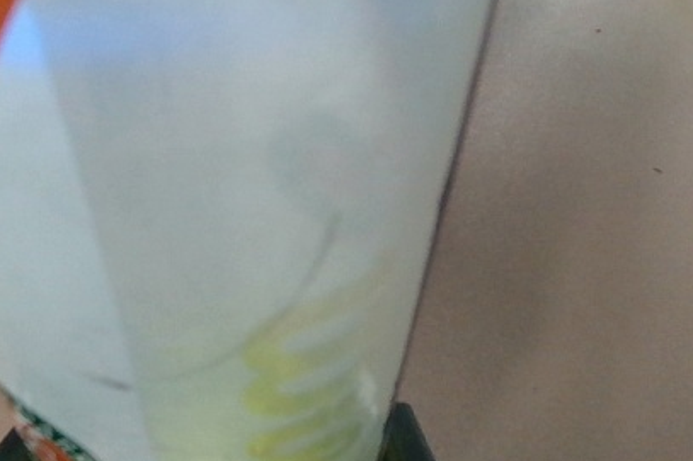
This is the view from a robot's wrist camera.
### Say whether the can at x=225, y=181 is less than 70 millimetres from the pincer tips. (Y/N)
N

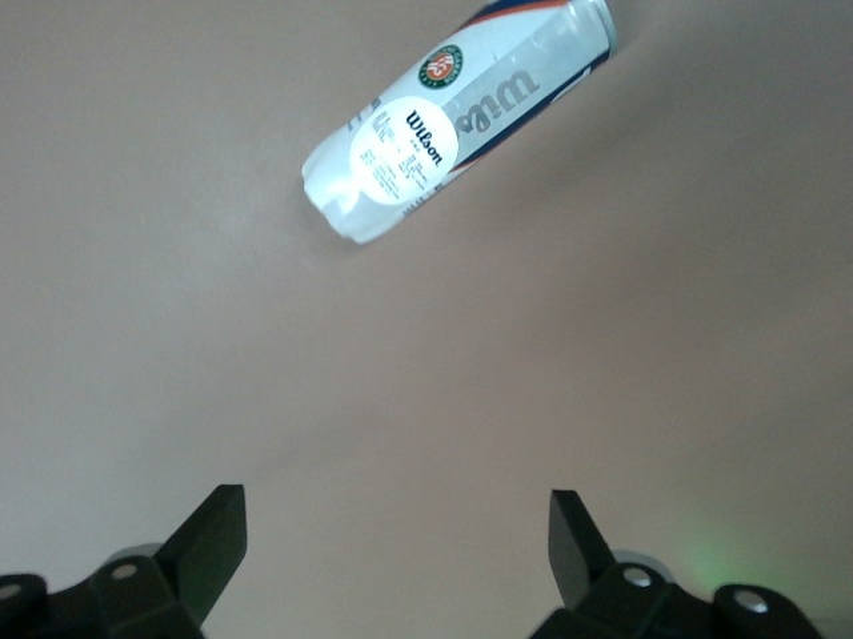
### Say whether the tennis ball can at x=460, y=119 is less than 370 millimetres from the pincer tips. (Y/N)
Y

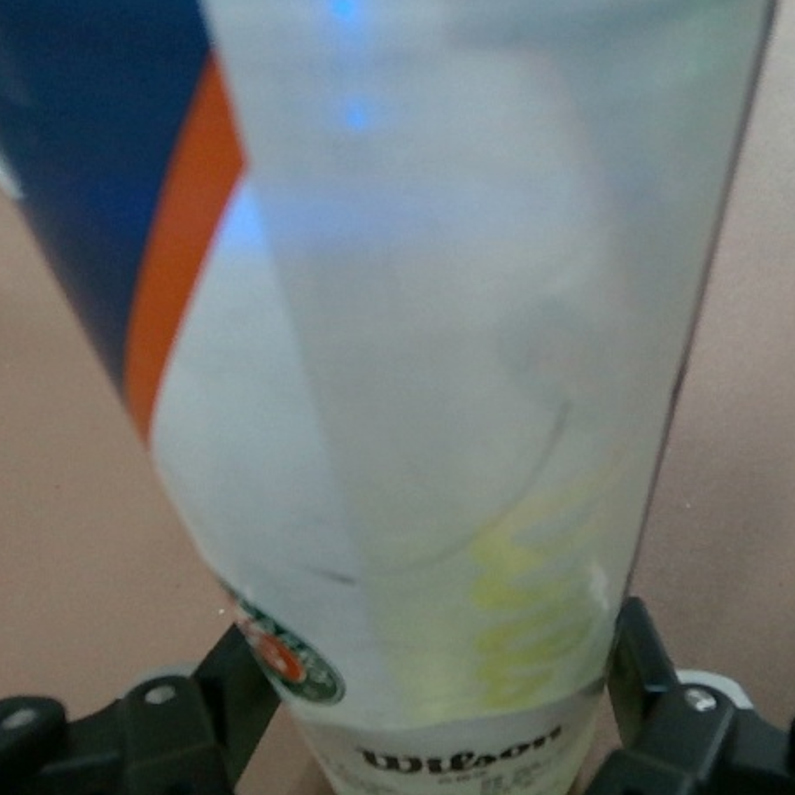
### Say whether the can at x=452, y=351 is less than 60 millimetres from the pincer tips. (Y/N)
N

